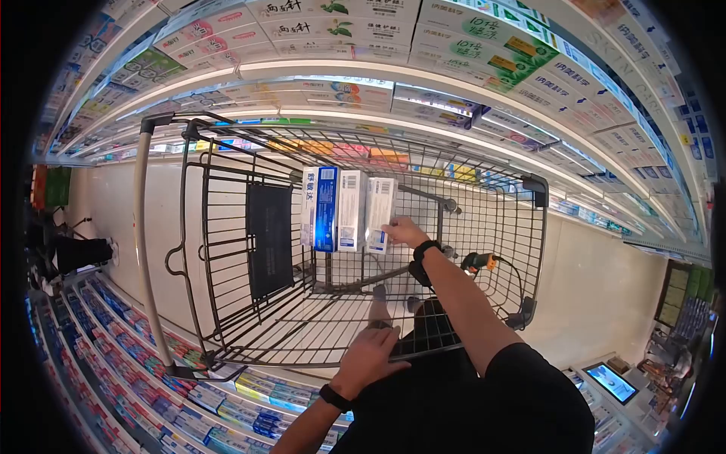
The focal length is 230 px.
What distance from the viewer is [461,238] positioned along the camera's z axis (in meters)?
1.21

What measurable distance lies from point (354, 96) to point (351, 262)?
50.2 centimetres

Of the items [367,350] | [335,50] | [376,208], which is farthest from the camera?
[376,208]

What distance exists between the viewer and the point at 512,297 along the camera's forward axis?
21.66 inches

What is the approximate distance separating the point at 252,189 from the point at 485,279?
0.73 metres

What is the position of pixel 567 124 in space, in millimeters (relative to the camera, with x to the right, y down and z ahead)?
(398, -228, 313)

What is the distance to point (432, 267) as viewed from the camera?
0.43 meters

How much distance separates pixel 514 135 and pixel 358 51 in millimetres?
422

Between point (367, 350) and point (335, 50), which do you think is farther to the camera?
point (367, 350)

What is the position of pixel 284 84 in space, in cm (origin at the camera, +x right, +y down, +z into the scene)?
(-20.3, -34.1, 41.9)

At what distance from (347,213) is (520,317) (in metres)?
0.52

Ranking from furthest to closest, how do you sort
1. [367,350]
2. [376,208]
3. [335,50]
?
[376,208] → [367,350] → [335,50]

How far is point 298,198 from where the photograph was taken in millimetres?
625

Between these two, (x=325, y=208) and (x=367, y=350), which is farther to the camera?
(x=325, y=208)

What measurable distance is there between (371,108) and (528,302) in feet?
2.03

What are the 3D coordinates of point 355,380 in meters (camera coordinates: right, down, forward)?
(-0.032, 0.248, 0.342)

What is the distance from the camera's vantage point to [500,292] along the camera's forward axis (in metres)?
0.61

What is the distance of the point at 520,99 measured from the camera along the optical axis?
1.011 feet

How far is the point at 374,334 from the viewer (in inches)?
16.05

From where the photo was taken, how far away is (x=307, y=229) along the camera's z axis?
63.7 centimetres

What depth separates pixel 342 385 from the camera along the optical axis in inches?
13.28

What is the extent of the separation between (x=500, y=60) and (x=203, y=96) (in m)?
0.68
